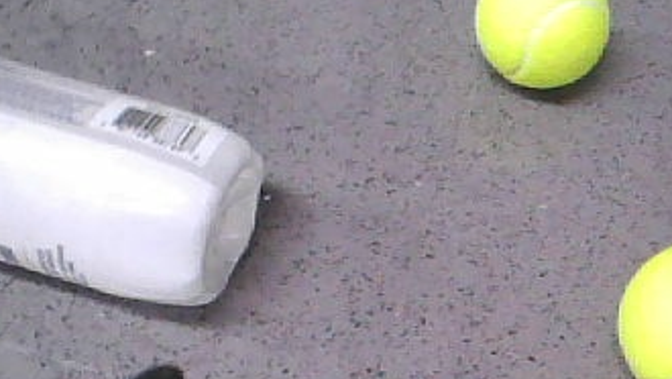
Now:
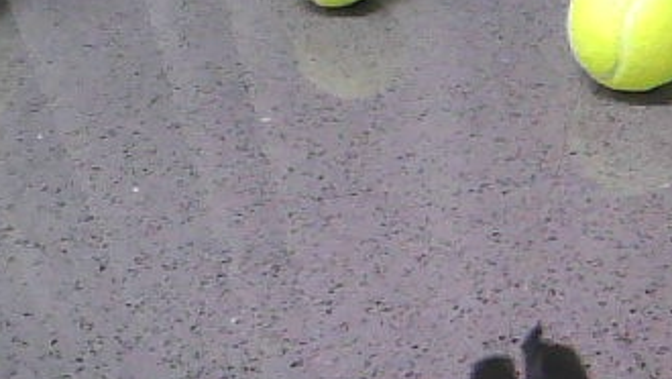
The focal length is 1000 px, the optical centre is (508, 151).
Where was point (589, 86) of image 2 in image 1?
[486, 68]
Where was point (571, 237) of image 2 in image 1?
[447, 257]
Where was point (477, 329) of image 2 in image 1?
[347, 356]
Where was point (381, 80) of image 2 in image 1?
[277, 19]
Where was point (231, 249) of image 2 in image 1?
hidden
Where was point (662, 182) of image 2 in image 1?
[541, 202]
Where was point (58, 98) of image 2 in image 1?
out of view
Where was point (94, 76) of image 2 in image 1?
out of view
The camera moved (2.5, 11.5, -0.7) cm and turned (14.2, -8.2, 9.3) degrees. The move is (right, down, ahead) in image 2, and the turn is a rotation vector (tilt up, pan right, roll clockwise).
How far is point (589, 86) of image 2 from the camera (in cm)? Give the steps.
Match in image 1: (486, 68)
Lens distortion: small
Without the rotation = (486, 68) rotated by (-14.2, 8.2, -9.3) degrees = (637, 310)
Parallax in y = 310 - 86 = 224 px
Pixels from centre = 310 - 151 = 159 px
Depth = (focal length * move down - pixels from centre * move ahead) / parallax = (1000 * 11.5 - 159 * (-0.7)) / 224 = (11500 - (-111.3)) / 224 = 11611.3 / 224 = 51.8 cm
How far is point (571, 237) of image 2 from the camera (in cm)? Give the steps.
Match in image 1: (447, 257)
Lens distortion: small
Without the rotation = (447, 257) rotated by (-14.2, 8.2, -9.3) degrees = (631, 517)
Parallax in y = 517 - 237 = 280 px
Pixels from centre = 517 - 151 = 366 px
Depth = (focal length * move down - pixels from centre * move ahead) / parallax = (1000 * 11.5 - 366 * (-0.7)) / 280 = (11500 - (-256.2)) / 280 = 11756.2 / 280 = 42.0 cm
